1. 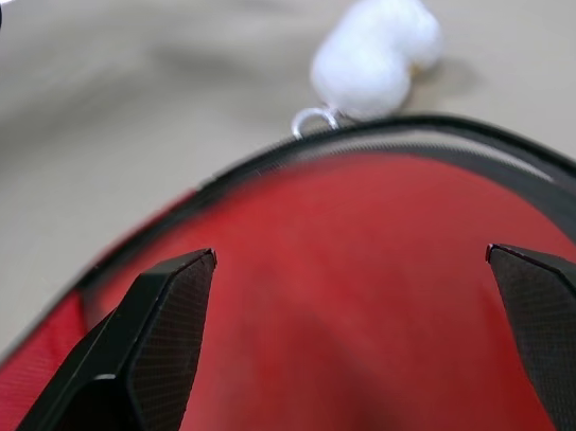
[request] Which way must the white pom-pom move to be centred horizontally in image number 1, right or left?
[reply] left
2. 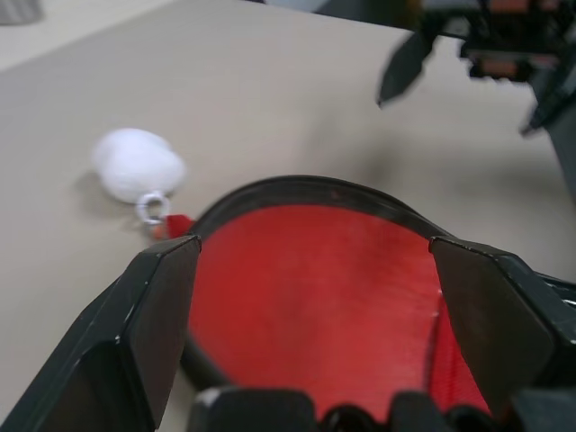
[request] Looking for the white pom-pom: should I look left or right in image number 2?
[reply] left
